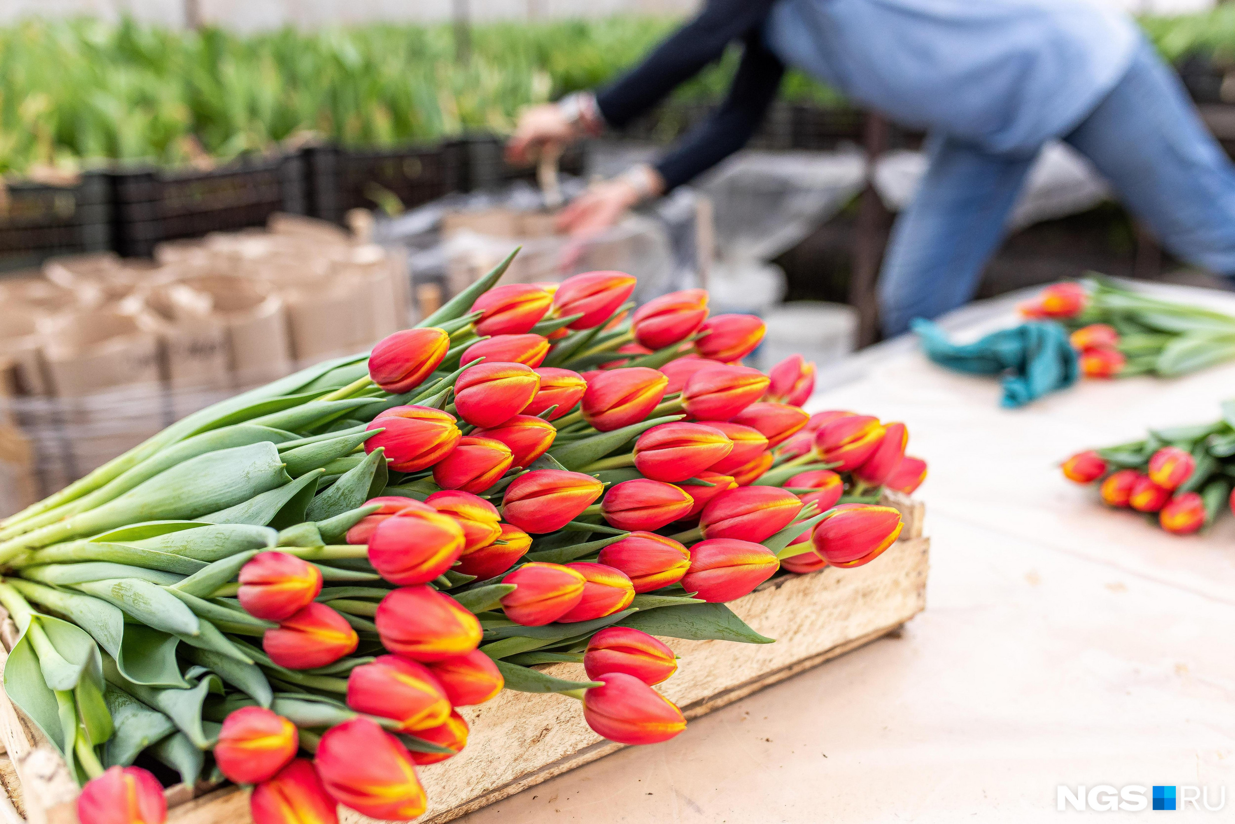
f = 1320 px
### quick check: the black plastic crate @ [203, 200] or the teal cloth @ [1009, 357] closer to cam? Reply in plain English.
The closer one is the teal cloth.

